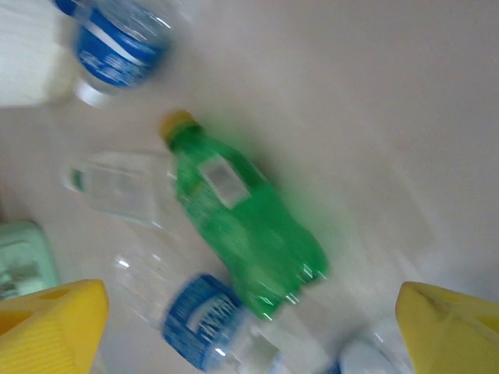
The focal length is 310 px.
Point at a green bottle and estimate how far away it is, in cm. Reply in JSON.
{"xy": [270, 256], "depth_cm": 18.1}
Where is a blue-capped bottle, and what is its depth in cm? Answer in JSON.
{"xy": [123, 35], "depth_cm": 21.9}
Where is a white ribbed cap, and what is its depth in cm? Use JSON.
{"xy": [87, 93], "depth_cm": 27.0}
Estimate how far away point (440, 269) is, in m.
0.18
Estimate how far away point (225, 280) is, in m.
0.28
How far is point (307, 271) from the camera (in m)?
0.18
